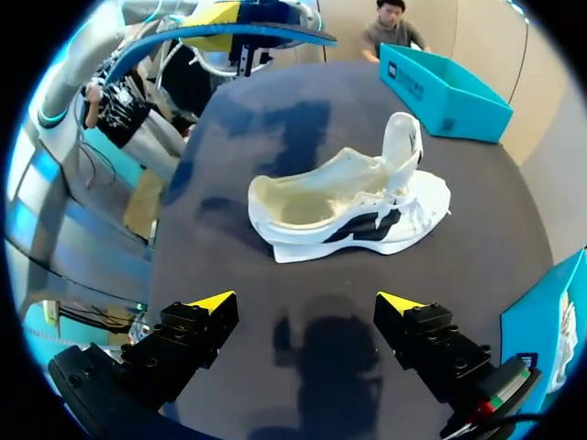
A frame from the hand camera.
The nearer to the camera, of the surface at 458,304 and the surface at 165,236, is the surface at 458,304.
In this photo, of the surface at 272,82 and the surface at 438,84, the one closer to the camera is the surface at 438,84.
The z-distance from the camera to the surface at 338,182 is 232 mm.
The camera sees the surface at 287,199 at a depth of 243 mm.
